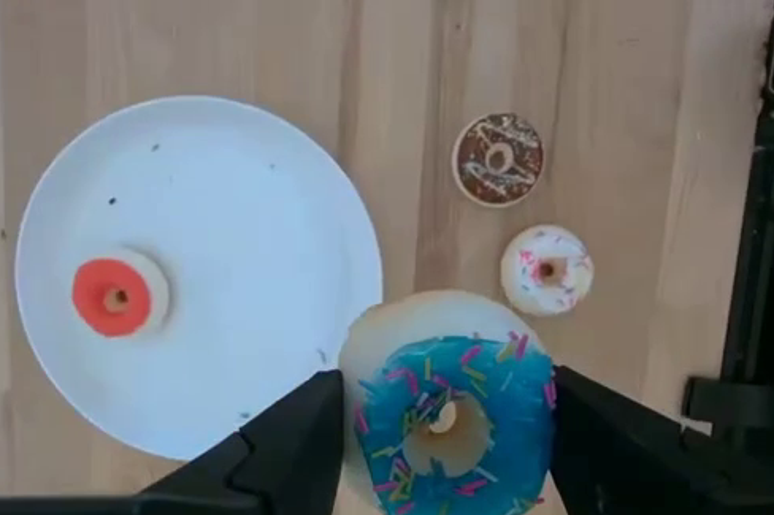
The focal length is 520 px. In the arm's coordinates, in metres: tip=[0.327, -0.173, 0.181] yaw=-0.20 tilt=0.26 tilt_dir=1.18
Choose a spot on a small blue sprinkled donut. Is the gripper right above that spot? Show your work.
Small blue sprinkled donut: pixel (452, 428)
Spot straight below the gripper: (436, 379)
Gap right in the image: about 0.002 m
Gap up in the image: about -0.008 m
Image right, in the arm's axes = (cos(yaw), sin(yaw)) = (cos(-0.20), sin(-0.20)) = (0.980, -0.199)
Image up, in the arm's axes = (-sin(yaw), cos(yaw)) = (0.199, 0.980)
Move = gap right * image right + gap up * image up = 0.002 * (0.980, -0.199) + (-0.008) * (0.199, 0.980) = (0.000, -0.008) m
Goal = tip + move = (0.327, -0.173) + (0.000, -0.008) = (0.327, -0.181) m
Length of the move = sqrt(0.000^2 + (-0.008)^2) = 0.008 m
Lined up (within 0.02 m)? 0.008 < 0.02, so yes
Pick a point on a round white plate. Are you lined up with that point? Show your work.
Round white plate: pixel (245, 255)
Spot straight below the gripper: (436, 379)
Gap right in the image: about -0.082 m
Gap up in the image: about 0.022 m
Image right, in the arm's axes = (cos(yaw), sin(yaw)) = (cos(-0.20), sin(-0.20)) = (0.980, -0.199)
Image up, in the arm's axes = (-sin(yaw), cos(yaw)) = (0.199, 0.980)
Move = gap right * image right + gap up * image up = -0.082 * (0.980, -0.199) + 0.022 * (0.199, 0.980) = (-0.076, 0.038) m
Goal = tip + move = (0.327, -0.173) + (-0.076, 0.038) = (0.251, -0.135) m
Length of the move = sqrt((-0.076)^2 + 0.038^2) = 0.085 m
Lined up (within 0.02 m)? 0.085 >= 0.02, so no
